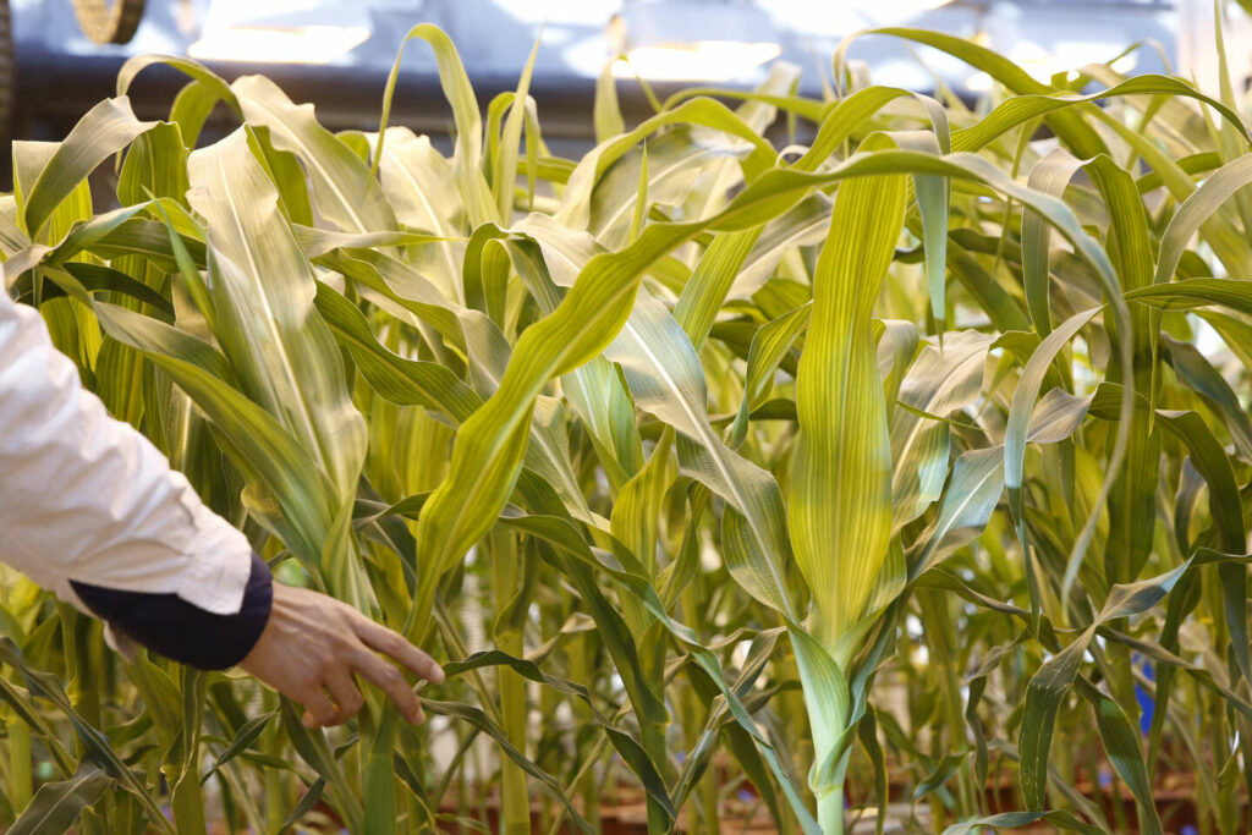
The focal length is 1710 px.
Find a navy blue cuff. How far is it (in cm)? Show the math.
Location: (186, 621)
Edges: (81, 598), (263, 626)
Apparent size = √((263 − 81)² + (626 − 598)²) = 184 px
True size ≈ 15.0 cm
Distance = focal length × true size / apparent size = 1710 × 15.0 / 184 = 139.4 cm
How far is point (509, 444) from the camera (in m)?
1.409
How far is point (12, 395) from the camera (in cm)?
127.6
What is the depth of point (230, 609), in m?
1.365
